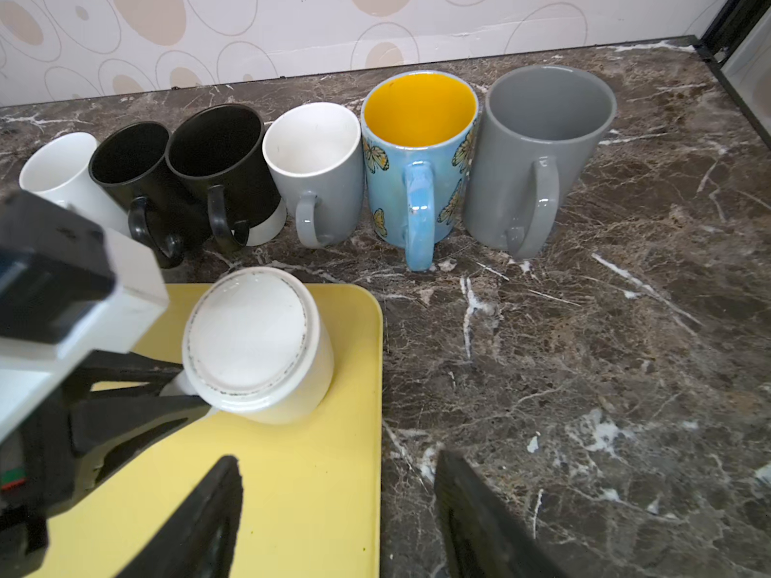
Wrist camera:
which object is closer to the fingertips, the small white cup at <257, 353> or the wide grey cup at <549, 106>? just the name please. small white cup
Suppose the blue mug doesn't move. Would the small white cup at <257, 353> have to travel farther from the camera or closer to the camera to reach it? farther
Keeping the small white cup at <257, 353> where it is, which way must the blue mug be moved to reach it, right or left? left
